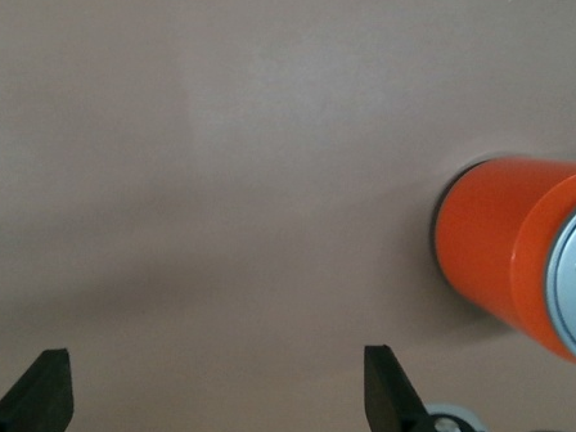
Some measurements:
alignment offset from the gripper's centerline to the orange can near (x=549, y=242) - right 25.1 centimetres / down 2.2 centimetres
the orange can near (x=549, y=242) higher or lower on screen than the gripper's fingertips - higher
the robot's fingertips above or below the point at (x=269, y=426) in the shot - above
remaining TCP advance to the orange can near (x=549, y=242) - 22.7 centimetres
